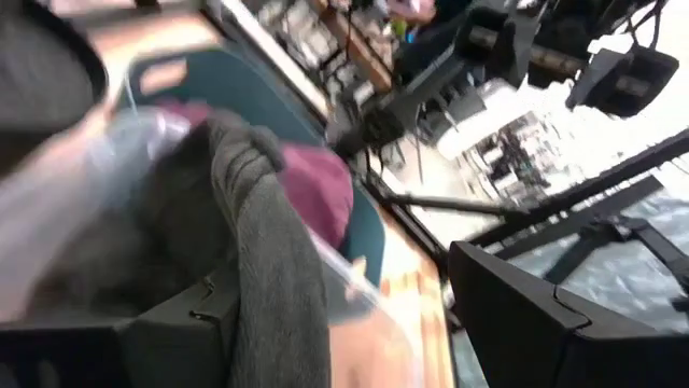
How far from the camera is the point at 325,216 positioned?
28.6 cm

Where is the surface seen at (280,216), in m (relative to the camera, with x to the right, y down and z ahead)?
(-0.017, 0.005, 0.087)

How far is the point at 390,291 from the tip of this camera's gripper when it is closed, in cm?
52.0

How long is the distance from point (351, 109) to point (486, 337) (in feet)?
2.45

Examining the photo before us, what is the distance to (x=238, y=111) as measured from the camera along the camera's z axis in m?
0.38

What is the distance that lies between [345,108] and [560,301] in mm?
770

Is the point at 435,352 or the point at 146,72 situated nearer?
the point at 146,72

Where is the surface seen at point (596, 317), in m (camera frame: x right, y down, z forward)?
(0.045, 0.022, 0.062)

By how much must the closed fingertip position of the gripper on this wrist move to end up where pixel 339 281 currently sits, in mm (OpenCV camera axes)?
(-16, 44, 153)

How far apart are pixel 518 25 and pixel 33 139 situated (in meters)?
0.39

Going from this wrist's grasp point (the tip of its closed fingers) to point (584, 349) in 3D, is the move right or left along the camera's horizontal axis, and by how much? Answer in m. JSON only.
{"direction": "right", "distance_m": 0.028}

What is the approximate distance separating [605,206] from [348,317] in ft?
9.57

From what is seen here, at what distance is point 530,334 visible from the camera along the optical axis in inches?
2.72

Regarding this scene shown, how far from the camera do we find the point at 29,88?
0.21m

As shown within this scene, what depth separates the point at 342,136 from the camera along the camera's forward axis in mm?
716

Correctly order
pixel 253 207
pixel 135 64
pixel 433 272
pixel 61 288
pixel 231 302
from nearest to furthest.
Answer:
pixel 231 302 < pixel 253 207 < pixel 61 288 < pixel 135 64 < pixel 433 272

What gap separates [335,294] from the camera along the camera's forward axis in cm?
27.0

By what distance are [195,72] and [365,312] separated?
274 mm

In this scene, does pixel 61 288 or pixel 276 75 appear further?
pixel 276 75

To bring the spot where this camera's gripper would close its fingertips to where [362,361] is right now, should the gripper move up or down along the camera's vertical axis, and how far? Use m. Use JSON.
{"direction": "down", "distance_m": 0.197}

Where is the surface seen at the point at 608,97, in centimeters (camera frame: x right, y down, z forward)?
(25.7, -9.7, 33.8)

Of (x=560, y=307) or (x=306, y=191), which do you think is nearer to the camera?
(x=560, y=307)

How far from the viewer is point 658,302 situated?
6.387 feet

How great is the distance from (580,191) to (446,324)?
0.38 m

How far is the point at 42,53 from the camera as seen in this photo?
0.23 m

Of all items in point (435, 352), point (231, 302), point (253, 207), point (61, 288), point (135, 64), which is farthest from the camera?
point (435, 352)

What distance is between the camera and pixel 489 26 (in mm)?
353
